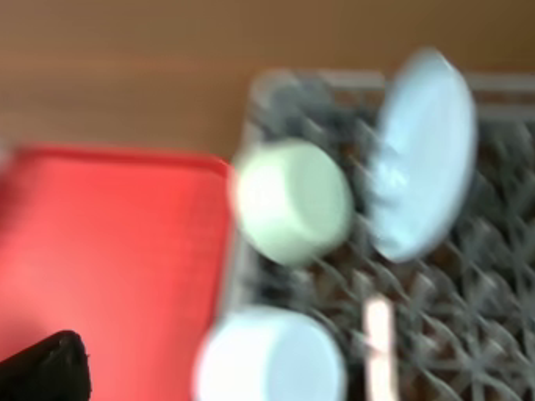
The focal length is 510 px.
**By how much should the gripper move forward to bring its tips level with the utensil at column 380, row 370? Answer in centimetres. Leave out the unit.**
24.5

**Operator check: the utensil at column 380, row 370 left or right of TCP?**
right

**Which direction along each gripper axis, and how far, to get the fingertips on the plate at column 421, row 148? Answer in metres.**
0.081 to the right, 0.102 down, 0.358 forward

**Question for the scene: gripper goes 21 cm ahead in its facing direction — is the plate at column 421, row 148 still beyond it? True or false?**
True.

